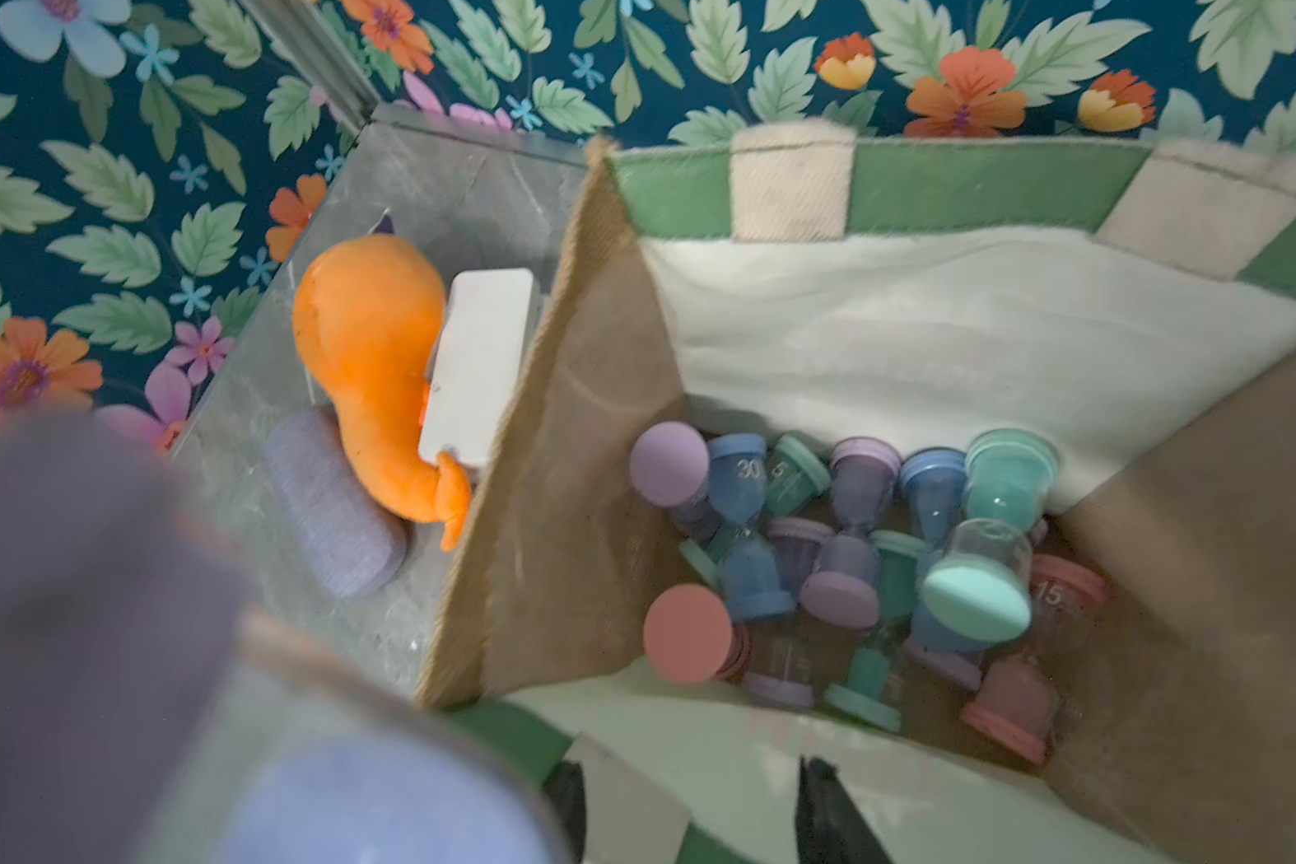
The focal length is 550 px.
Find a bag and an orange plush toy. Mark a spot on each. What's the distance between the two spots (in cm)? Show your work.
Bag: pixel (1120, 298), depth ≈ 18.4 cm
Orange plush toy: pixel (373, 298), depth ≈ 38.0 cm
Difference across the image ≈ 35.7 cm
Depth difference = 38.0 - 18.4 = 19.6 cm
Distance = √(difference across the image² + depth difference²) = √(35.7² + 19.6²) = 40.7 cm
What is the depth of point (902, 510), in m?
0.348
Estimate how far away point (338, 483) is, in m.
0.411
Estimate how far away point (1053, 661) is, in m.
0.305
